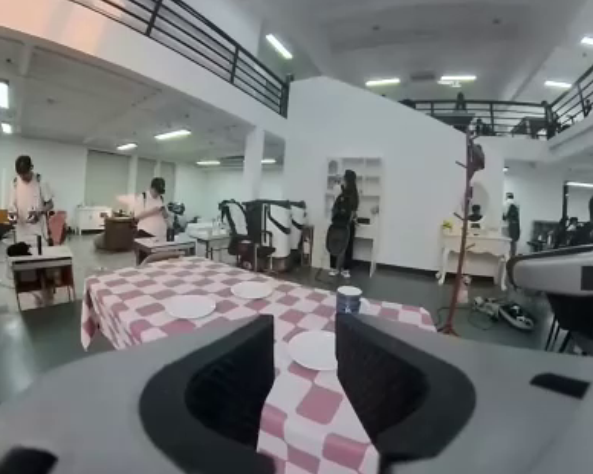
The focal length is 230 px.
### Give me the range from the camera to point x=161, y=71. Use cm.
200.5cm

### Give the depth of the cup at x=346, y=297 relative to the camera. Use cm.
65.8cm

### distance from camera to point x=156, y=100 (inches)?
112.5in

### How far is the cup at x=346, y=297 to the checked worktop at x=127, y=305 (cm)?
66.9cm

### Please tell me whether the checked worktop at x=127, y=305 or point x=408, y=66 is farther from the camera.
point x=408, y=66

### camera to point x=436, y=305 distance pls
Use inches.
95.7in

